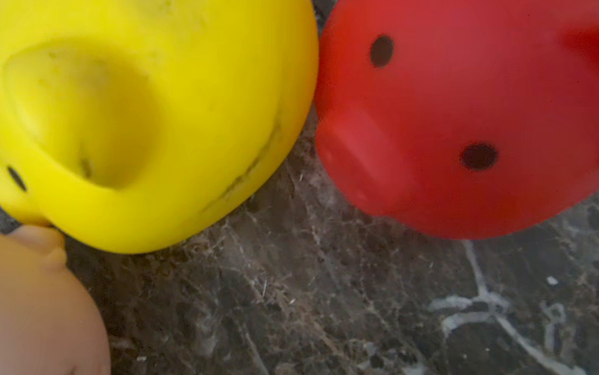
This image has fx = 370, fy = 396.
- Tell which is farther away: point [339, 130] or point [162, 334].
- point [162, 334]
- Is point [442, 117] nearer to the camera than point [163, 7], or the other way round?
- point [163, 7]
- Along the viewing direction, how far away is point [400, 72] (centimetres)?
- 11.0 cm
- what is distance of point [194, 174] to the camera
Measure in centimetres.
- 9.3 cm
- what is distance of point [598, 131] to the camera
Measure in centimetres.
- 10.2 cm
